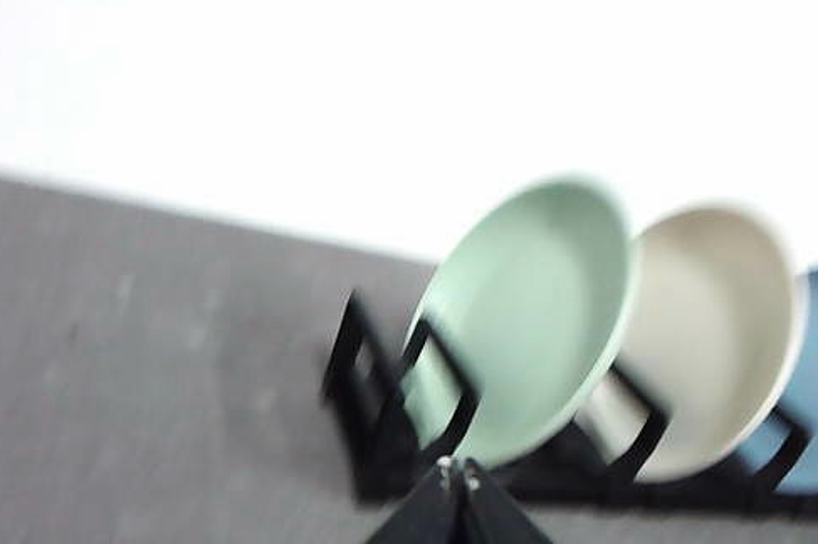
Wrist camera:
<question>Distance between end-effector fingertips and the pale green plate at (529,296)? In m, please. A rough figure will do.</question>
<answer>Something like 0.38 m.</answer>
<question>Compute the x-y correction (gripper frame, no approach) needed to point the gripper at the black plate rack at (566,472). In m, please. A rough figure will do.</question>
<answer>Move 0.08 m to the right and 0.21 m down.</answer>
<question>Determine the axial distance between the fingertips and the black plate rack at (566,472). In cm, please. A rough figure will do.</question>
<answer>I'd say 35 cm.</answer>
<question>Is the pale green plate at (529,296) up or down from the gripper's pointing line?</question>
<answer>For pointing at the pale green plate at (529,296), the required vertical shift in the gripper frame is down.</answer>
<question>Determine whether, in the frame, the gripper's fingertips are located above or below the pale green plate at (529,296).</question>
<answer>The gripper's fingertips appear below the pale green plate at (529,296) in the frame.</answer>
